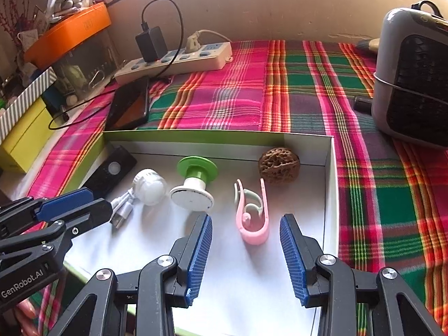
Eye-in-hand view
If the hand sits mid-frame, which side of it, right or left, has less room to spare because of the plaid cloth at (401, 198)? right
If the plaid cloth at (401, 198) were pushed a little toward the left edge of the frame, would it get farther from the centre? no
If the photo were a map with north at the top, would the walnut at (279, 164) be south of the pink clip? no
